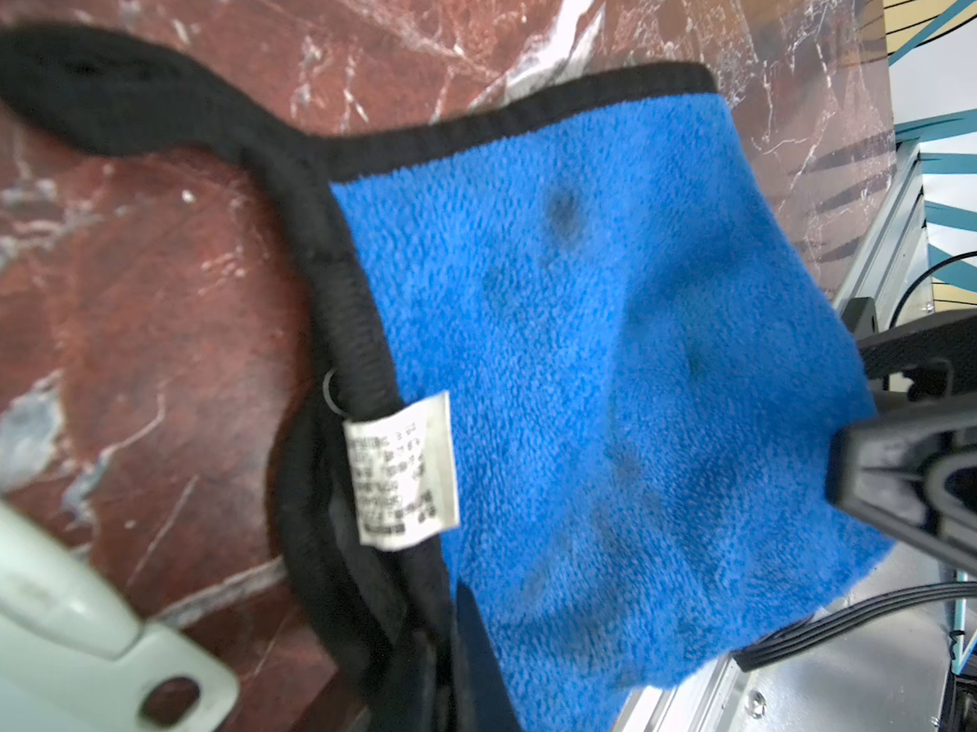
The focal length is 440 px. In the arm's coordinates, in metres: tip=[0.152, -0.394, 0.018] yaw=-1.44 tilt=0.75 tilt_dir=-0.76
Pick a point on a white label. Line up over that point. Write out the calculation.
White label: at (400, 470)
Spot straight below the gripper: (424, 590)
Offset right in the picture ≈ -0.017 m
Offset up in the picture ≈ 0.033 m
Picture right, in the arm's axes = (cos(yaw), sin(yaw)) = (cos(-1.44), sin(-1.44)) = (0.130, -0.991)
Picture up, in the arm's axes = (-sin(yaw), cos(yaw)) = (0.991, 0.130)
Move = offset right × picture right + offset up × picture up = -0.017 × (0.130, -0.991) + 0.033 × (0.991, 0.130) = (0.030, 0.021) m
New position = tip + move = (0.152, -0.394) + (0.030, 0.021) = (0.182, -0.373) m
Length of the move = √(0.030² + 0.021²) = 0.037 m
Lined up to begin with (within 0.02 m)? 0.037 ≥ 0.02, so no
